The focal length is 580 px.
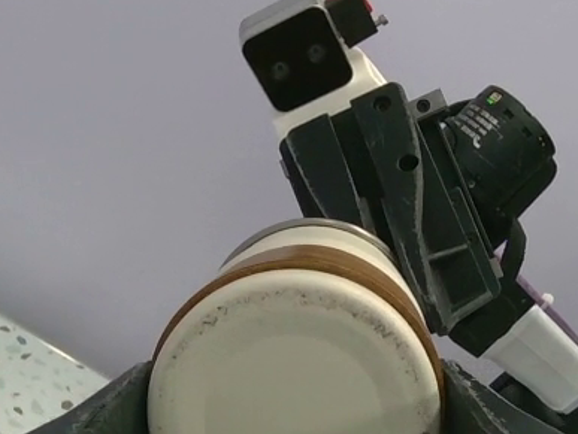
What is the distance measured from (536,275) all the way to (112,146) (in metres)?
0.61

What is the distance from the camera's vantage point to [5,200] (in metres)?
0.83

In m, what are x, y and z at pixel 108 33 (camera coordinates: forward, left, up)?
(0.764, 0.223, 0.226)

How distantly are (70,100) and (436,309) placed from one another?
2.319 ft

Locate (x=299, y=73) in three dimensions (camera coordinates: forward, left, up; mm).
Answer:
(276, -5, 65)

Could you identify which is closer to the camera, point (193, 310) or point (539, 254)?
point (193, 310)

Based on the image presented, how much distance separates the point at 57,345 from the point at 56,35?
17.13 inches

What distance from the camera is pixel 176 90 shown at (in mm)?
775

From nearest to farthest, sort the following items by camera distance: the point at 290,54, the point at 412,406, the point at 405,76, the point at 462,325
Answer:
the point at 412,406
the point at 290,54
the point at 462,325
the point at 405,76

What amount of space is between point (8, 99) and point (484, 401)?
2.688 feet

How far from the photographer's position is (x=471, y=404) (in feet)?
0.34

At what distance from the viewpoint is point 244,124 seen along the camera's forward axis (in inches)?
30.70

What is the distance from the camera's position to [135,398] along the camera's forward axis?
11.9 cm

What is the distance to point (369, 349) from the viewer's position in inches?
4.64

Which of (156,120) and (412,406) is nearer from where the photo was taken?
(412,406)

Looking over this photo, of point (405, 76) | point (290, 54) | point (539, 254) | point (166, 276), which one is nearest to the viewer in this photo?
point (290, 54)

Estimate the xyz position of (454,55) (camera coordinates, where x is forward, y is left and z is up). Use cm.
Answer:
(72.6, -20.6, 19.9)

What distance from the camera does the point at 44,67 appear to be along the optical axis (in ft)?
2.57

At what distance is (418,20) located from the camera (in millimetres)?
719

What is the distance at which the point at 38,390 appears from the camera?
740 mm

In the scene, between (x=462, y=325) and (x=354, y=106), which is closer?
(x=354, y=106)

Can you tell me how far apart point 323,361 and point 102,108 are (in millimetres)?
734

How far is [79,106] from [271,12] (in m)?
0.58
